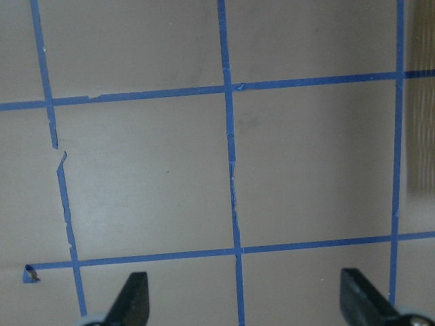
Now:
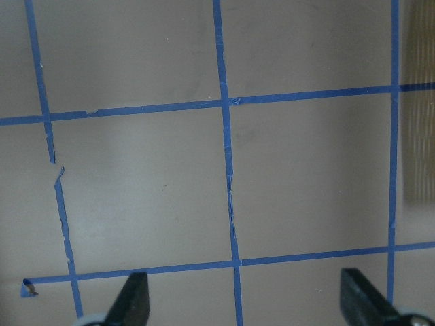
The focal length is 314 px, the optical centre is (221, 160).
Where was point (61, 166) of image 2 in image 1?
[63, 152]
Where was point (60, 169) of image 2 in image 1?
[63, 154]
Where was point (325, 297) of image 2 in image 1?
[327, 286]
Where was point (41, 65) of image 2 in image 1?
[44, 49]
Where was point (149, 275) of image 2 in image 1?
[151, 262]
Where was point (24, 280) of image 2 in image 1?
[27, 266]
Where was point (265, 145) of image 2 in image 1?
[268, 131]
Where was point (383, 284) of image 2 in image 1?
[386, 275]
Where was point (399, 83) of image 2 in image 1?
[404, 69]
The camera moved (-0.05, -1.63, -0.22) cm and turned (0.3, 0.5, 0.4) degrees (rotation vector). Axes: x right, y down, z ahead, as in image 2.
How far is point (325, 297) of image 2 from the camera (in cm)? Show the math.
In image 1: (327, 286)
Lens distortion: small
Corrected for the turn = (327, 286) rotated by (-0.3, -0.5, -0.4) degrees = (325, 287)
Disparity in y = 287 - 297 = -10 px
Pixels from centre = 287 - 160 = 127 px
Depth = (focal length × move down - pixels from centre × move ahead) / disparity = (314 × (-1.63) - 127 × (-0.22)) / (-10) = (-511.82 - (-27.94)) / (-10) = -483.88 / (-10) = 48.4 cm
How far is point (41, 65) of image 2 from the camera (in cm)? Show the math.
In image 1: (44, 49)
Lens distortion: small
Corrected for the turn = (44, 49) rotated by (-0.3, -0.5, -0.4) degrees = (40, 52)
Disparity in y = 52 - 65 = -13 px
Pixels from centre = 52 - 160 = -108 px
Depth = (focal length × move down - pixels from centre × move ahead) / disparity = (314 × (-1.63) - (-108) × (-0.22)) / (-13) = (-511.82 - 23.76) / (-13) = -535.58 / (-13) = 41.2 cm
